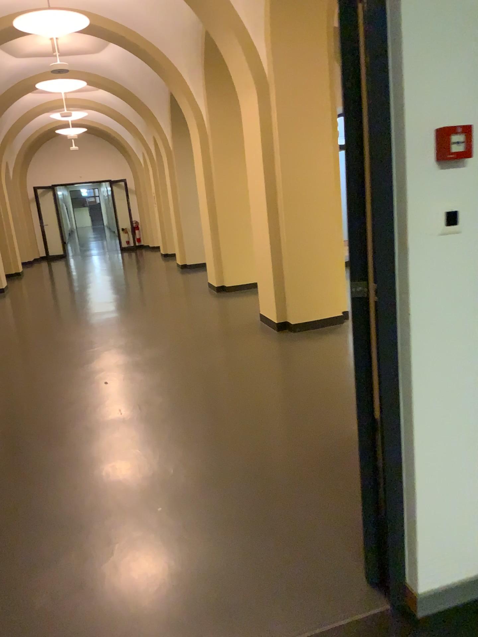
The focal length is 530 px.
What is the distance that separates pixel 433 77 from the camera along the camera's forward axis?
1421 millimetres

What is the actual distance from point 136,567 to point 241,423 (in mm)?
1349

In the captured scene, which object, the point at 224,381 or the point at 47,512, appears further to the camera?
the point at 224,381

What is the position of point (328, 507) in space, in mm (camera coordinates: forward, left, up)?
(2387, -409, -885)

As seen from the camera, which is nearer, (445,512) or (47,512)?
(445,512)

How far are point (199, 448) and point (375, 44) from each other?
7.65 ft

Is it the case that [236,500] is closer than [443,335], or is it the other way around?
[443,335]

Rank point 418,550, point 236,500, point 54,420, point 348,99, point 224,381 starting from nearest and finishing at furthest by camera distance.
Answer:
point 348,99
point 418,550
point 236,500
point 54,420
point 224,381

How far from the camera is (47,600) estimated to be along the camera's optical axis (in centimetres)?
200

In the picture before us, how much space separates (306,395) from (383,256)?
2239mm

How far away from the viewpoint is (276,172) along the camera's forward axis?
4941 mm

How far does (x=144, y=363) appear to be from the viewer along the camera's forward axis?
4770 mm

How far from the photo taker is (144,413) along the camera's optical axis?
145 inches

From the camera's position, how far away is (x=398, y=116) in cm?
142

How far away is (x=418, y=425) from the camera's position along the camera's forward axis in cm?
169

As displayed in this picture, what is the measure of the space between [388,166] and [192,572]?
65.0 inches

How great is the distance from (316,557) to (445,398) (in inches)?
36.3

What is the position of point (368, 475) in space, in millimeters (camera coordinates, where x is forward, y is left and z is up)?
(1801, -444, -557)

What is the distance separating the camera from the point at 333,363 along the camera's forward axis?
429 centimetres

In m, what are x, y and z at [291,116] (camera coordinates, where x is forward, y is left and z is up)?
(4.88, -0.49, 1.79)

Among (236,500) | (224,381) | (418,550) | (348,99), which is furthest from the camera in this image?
(224,381)

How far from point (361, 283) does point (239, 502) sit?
1.35 meters

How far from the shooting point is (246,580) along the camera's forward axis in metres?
2.00
